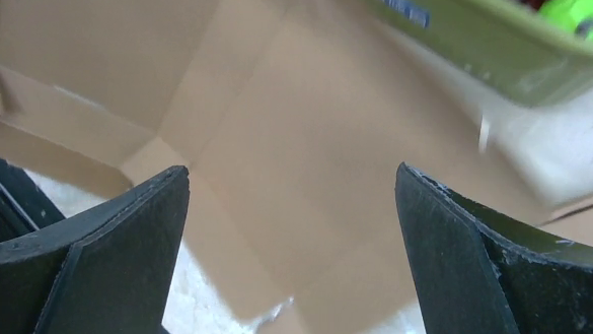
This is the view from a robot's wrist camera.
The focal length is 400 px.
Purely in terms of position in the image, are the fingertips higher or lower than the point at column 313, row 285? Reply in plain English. The fingertips are higher in the image.
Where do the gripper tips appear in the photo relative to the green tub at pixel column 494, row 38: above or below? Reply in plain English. The gripper tips appear below the green tub at pixel column 494, row 38 in the photo.
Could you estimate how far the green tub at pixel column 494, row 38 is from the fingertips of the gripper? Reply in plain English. About 28.8 cm from the green tub at pixel column 494, row 38.
